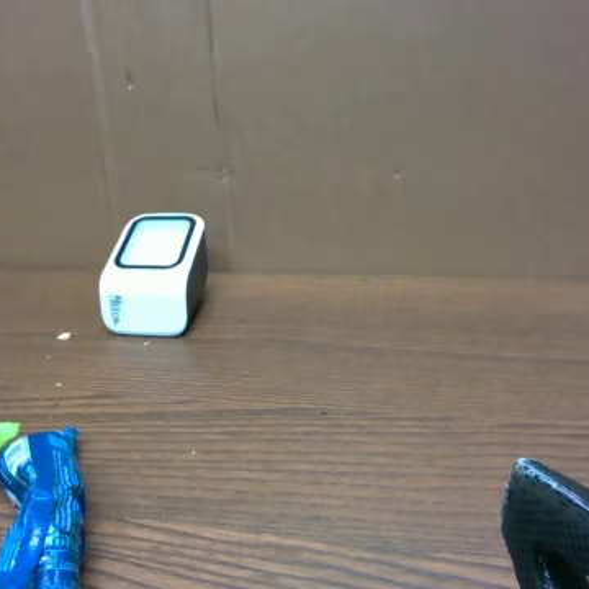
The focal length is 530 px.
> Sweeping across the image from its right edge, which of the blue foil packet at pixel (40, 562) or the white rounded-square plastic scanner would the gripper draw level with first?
the white rounded-square plastic scanner
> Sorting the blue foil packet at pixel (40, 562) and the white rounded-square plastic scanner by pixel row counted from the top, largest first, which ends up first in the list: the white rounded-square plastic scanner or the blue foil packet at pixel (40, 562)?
the blue foil packet
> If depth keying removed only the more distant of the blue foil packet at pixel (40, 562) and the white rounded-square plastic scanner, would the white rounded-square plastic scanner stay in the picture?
no
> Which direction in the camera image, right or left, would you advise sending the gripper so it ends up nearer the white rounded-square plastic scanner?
left
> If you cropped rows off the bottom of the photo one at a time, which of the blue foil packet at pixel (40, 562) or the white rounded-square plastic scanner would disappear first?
the blue foil packet
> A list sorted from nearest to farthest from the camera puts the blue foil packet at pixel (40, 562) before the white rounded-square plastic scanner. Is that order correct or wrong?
correct
